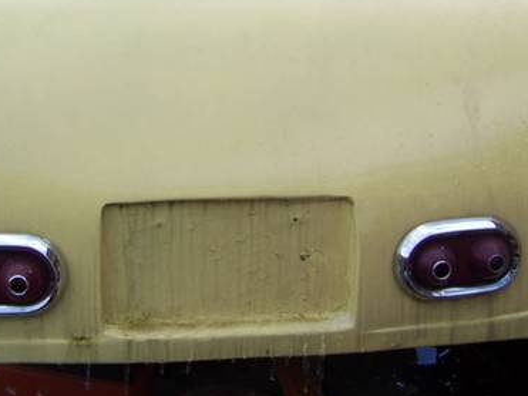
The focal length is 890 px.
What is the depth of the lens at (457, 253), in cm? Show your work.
Edges: (394, 265), (519, 250)
Real size ≈ 17.8 cm
Apparent size = √((519 - 394)² + (265 - 250)²) = 126 px
Depth = focal length · real size / apparent size = 890 · 17.8 / 126 = 125.7 cm
